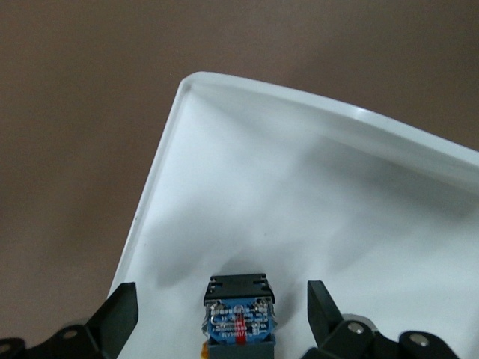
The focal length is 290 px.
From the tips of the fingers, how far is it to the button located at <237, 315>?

0.019 meters

